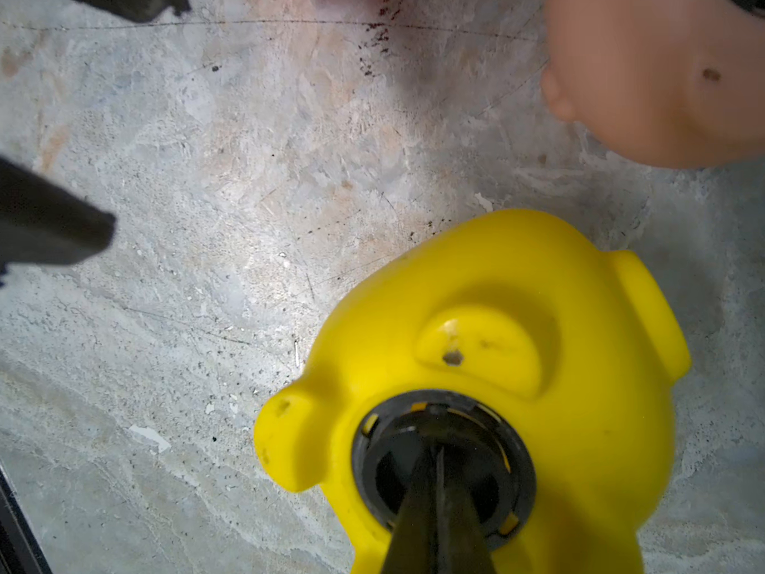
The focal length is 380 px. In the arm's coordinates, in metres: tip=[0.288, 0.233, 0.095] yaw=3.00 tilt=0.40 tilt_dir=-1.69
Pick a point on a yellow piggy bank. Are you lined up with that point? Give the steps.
Yellow piggy bank: at (596, 391)
Going straight down, the gripper lands at: (432, 356)
Offset right in the picture ≈ 0.037 m
Offset up in the picture ≈ 0.023 m, after correcting for the viewing angle (in raw pixels, the point is below the landing spot)
Picture right, in the arm's axes = (cos(yaw), sin(yaw)) = (cos(3.00), sin(3.00)) = (-0.990, 0.141)
Picture up, in the arm's axes = (-sin(yaw), cos(yaw)) = (-0.141, -0.990)
Move = offset right × picture right + offset up × picture up = 0.037 × (-0.990, 0.141) + 0.023 × (-0.141, -0.990) = (-0.040, -0.018) m
New position = tip + move = (0.288, 0.233) + (-0.040, -0.018) = (0.248, 0.215) m
Distance to move = √((-0.040)² + (-0.018)²) = 0.044 m
Lined up (within 0.02 m)? 0.044 ≥ 0.02, so no
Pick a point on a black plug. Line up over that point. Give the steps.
Black plug: at (378, 467)
Going straight down, the gripper lands at: (432, 356)
Offset right in the picture ≈ -0.014 m
Offset up in the picture ≈ 0.003 m
Picture right, in the arm's axes = (cos(yaw), sin(yaw)) = (cos(3.00), sin(3.00)) = (-0.990, 0.141)
Picture up, in the arm's axes = (-sin(yaw), cos(yaw)) = (-0.141, -0.990)
Move = offset right × picture right + offset up × picture up = -0.014 × (-0.990, 0.141) + 0.003 × (-0.141, -0.990) = (0.013, -0.005) m
New position = tip + move = (0.288, 0.233) + (0.013, -0.005) = (0.301, 0.228) m
Distance to move = √(0.013² + (-0.005)²) = 0.014 m
Lined up before the move (within 0.02 m)? 0.014 < 0.02, so yes
